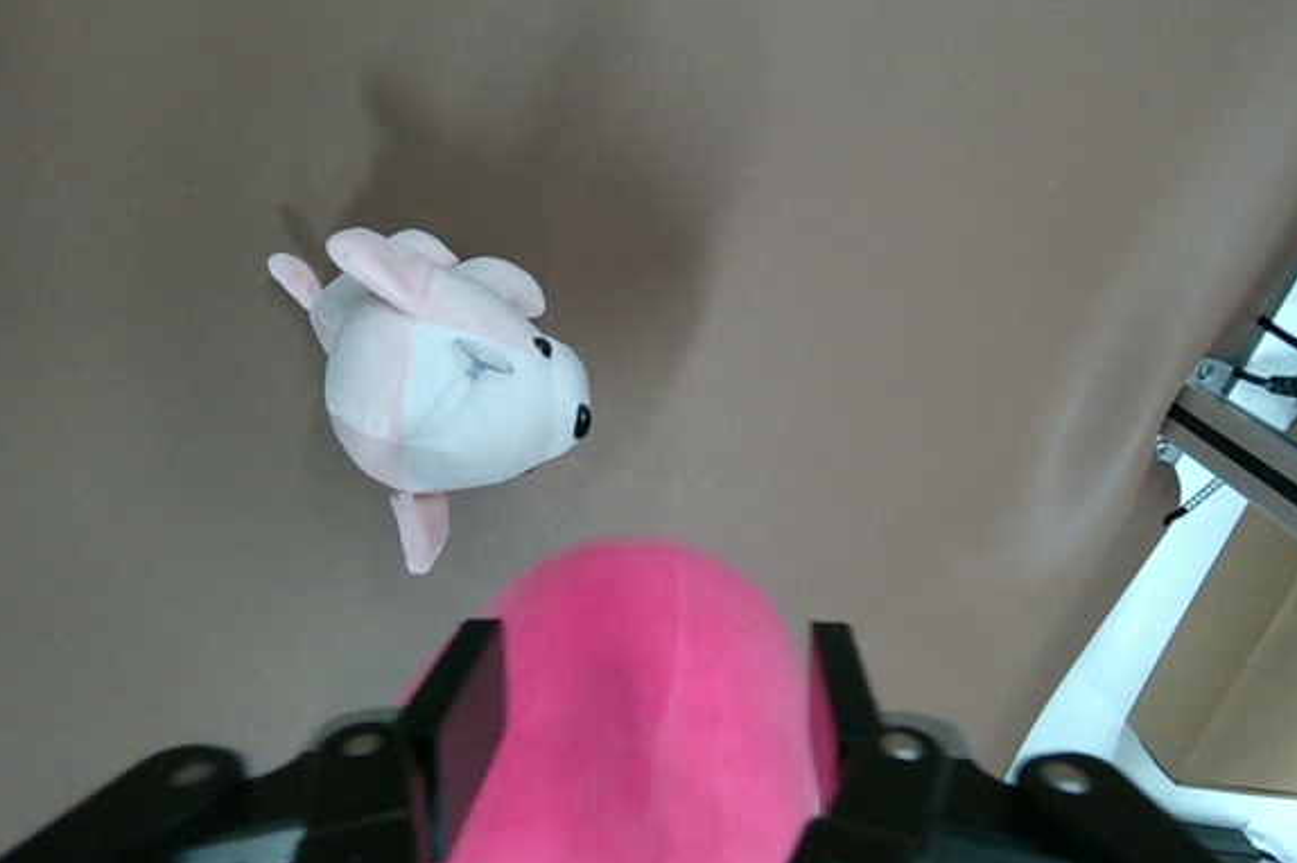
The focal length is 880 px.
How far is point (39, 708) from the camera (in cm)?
53.9
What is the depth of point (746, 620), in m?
0.21
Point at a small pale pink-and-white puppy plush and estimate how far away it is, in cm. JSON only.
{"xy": [446, 389], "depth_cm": 34.4}
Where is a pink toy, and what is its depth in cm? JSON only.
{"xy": [651, 778], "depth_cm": 17.7}
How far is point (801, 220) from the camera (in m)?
0.50
